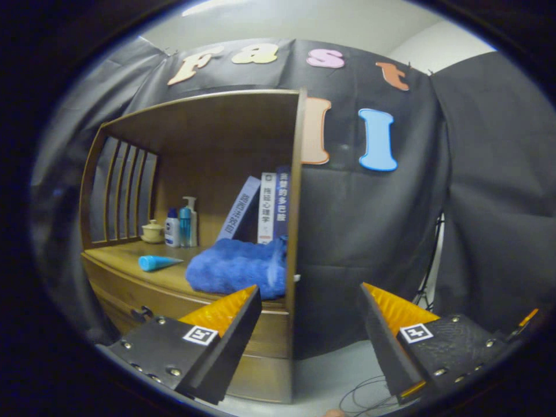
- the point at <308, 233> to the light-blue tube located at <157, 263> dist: 46.9 centimetres.
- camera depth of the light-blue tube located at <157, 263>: 32.5 centimetres.
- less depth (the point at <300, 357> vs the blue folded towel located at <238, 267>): The blue folded towel located at <238, 267>.
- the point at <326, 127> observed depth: 63.6 centimetres.
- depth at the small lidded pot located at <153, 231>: 54.7 centimetres.
